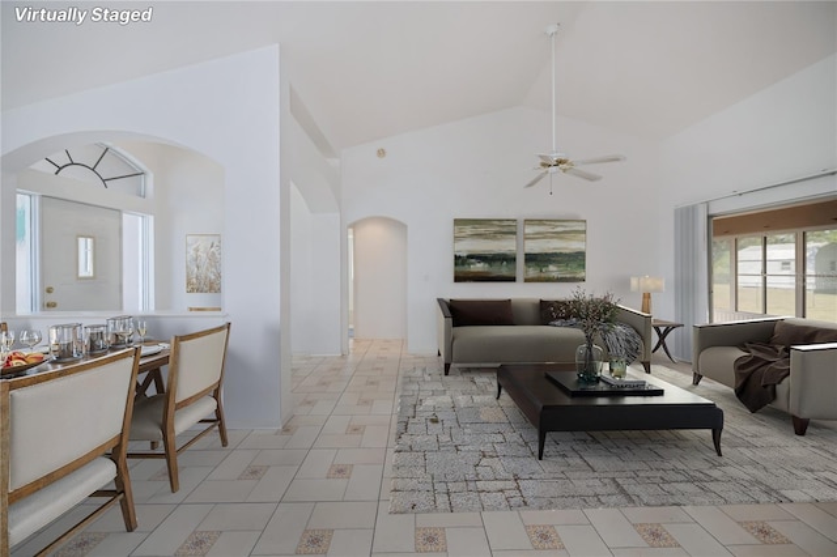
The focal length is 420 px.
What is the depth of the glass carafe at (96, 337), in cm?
254.7
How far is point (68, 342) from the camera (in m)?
2.357
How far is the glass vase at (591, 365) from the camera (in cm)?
321.5
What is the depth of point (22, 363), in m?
2.109
